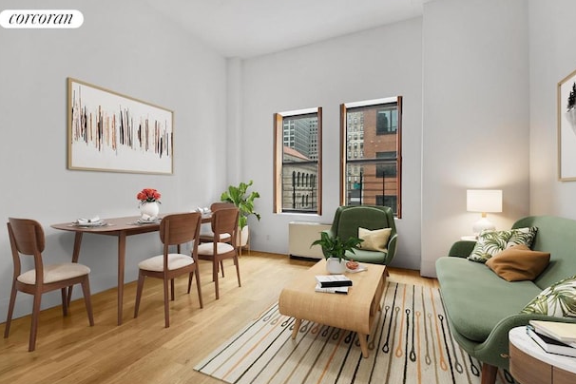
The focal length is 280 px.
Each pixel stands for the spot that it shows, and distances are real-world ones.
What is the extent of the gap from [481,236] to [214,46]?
15.5ft

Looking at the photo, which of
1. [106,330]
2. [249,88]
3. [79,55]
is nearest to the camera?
[106,330]

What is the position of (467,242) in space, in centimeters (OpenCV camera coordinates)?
(186, 53, 289)

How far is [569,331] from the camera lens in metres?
1.04

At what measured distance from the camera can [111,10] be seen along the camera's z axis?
10.3 ft

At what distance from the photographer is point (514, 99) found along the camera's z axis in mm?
3221

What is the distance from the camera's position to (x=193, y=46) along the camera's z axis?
14.4 ft

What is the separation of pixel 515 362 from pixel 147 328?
241 centimetres

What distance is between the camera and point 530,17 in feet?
10.2

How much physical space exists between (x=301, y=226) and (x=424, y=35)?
10.3 ft

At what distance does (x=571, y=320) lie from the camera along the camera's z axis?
1.20 m

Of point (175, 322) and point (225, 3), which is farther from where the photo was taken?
point (225, 3)

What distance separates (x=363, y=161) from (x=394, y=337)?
112 inches

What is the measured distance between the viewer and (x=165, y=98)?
3876 millimetres

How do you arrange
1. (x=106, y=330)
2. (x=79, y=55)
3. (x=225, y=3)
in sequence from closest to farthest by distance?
(x=106, y=330)
(x=79, y=55)
(x=225, y=3)

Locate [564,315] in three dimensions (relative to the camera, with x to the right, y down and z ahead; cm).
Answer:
(125, 56, 126)

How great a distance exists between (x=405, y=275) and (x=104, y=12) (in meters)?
4.82

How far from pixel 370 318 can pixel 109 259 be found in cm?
288

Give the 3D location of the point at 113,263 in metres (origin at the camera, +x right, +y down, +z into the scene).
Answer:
(-2.03, 0.83, 3.18)

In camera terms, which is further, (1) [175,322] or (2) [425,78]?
(2) [425,78]

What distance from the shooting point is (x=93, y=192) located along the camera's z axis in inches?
117

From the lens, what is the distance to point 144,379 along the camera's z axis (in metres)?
1.63

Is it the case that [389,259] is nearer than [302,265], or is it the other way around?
[389,259]
